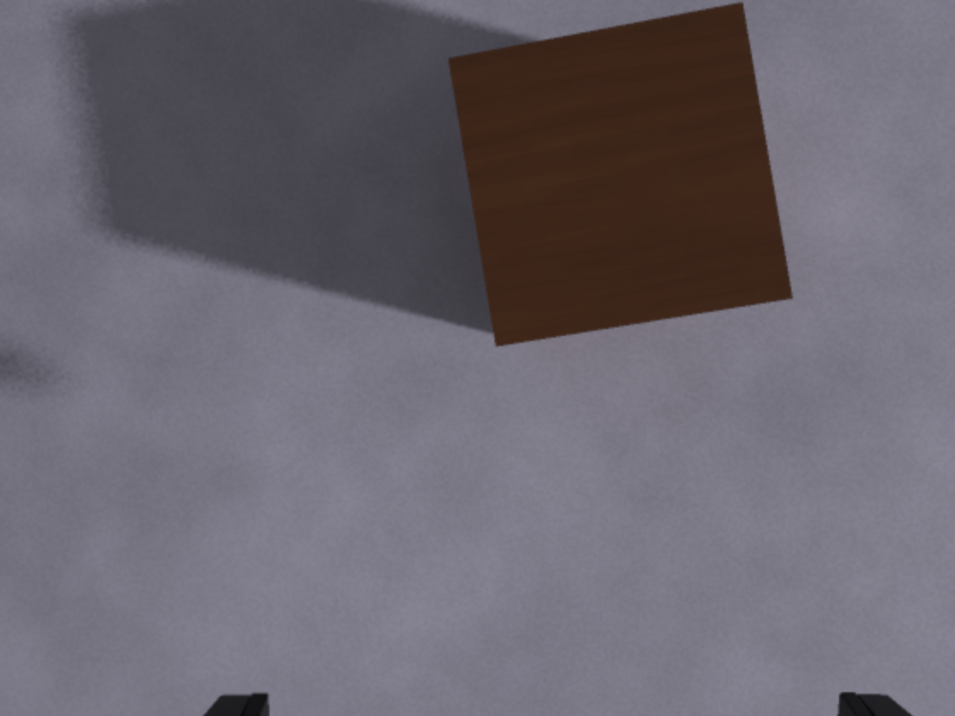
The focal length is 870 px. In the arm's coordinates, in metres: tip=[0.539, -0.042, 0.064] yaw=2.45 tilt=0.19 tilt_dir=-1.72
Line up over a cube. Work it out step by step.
Cube: at (619, 176)
Spot straight below the gripper: (555, 537)
Offset right in the picture ≈ 0.009 m
Offset up in the picture ≈ 0.068 m
Picture right, in the arm's axes = (cos(yaw), sin(yaw)) = (cos(2.45), sin(2.45)) = (-0.770, 0.638)
Picture up, in the arm's axes = (-sin(yaw), cos(yaw)) = (-0.638, -0.770)
Move = offset right × picture right + offset up × picture up = 0.009 × (-0.770, 0.638) + 0.068 × (-0.638, -0.770) = (-0.050, -0.047) m
Target = tip + move = (0.539, -0.042) + (-0.050, -0.047) = (0.489, -0.089) m
Length of the move = √((-0.050)² + (-0.047)²) = 0.069 m
Lined up before moving (within 0.02 m)? 0.069 ≥ 0.02, so no
